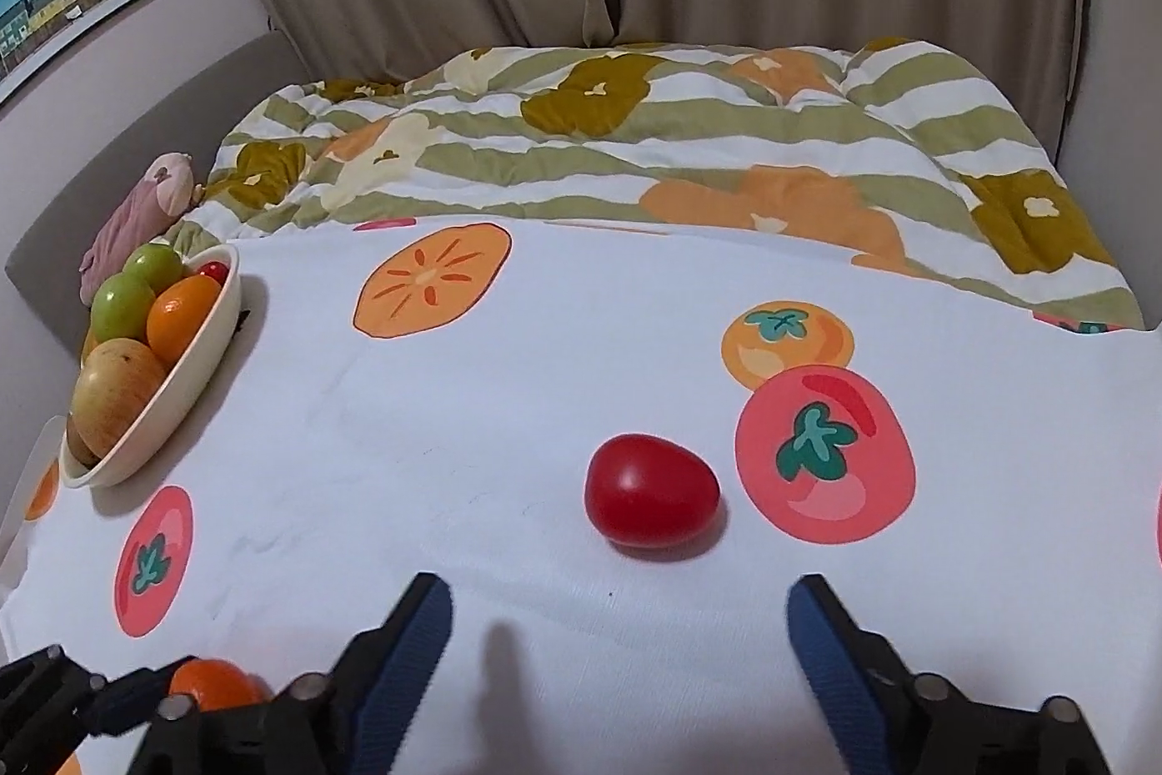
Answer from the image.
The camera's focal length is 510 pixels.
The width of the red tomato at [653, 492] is 35 millimetres.
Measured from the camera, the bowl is 199 millimetres away.
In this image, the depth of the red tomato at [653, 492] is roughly 128 millimetres.
